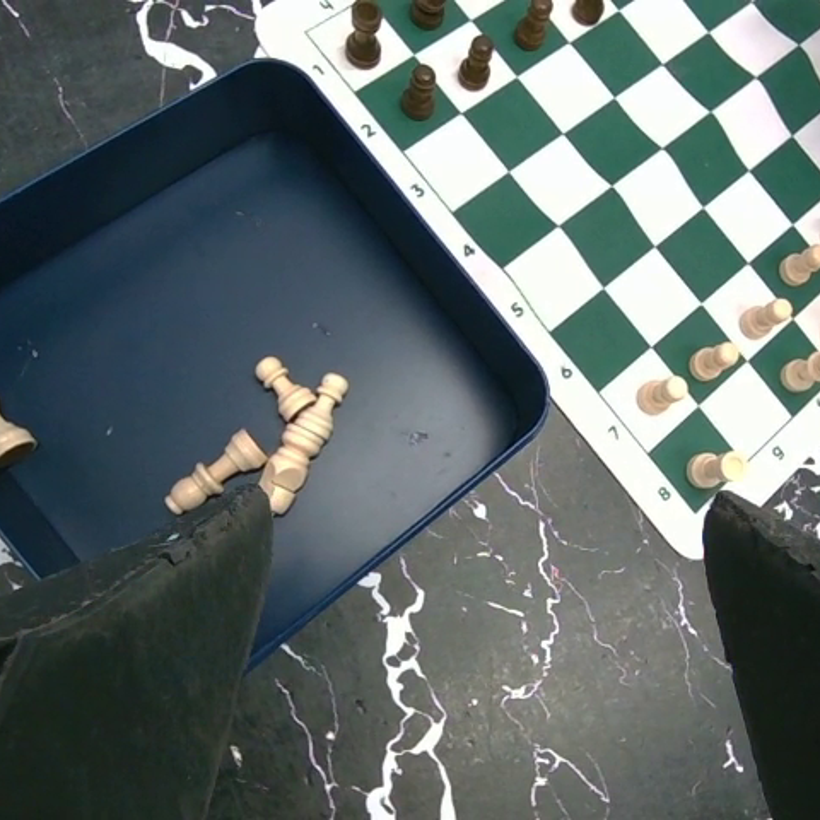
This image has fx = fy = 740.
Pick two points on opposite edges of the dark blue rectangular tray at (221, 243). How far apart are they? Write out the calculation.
Physical size ≈ 19.2 cm
Edge pixels: (52, 173), (365, 571)
Size in pixels = √((365 − 52)² + (571 − 173)²) = 506 px
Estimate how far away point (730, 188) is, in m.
0.385
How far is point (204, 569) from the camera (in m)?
0.113
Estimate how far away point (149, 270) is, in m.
0.314
